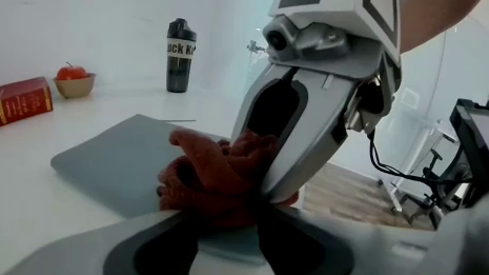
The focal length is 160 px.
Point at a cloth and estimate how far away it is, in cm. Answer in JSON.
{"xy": [216, 175], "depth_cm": 9.2}
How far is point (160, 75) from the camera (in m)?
0.65
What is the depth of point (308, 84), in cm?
11.4
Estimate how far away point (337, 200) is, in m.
1.37
